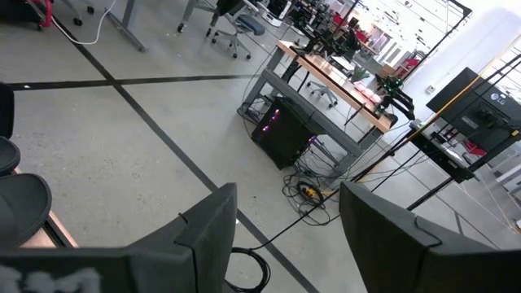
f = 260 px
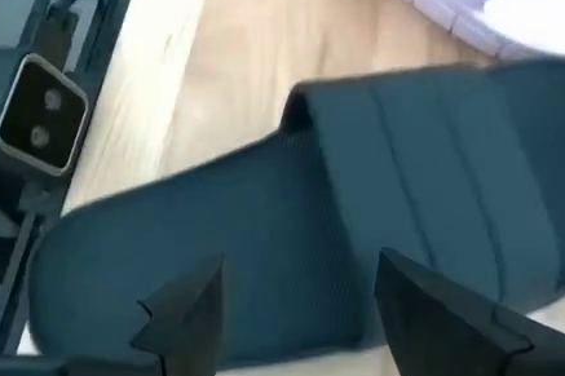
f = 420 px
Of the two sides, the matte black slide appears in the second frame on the right.
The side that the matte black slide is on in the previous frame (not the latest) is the left.
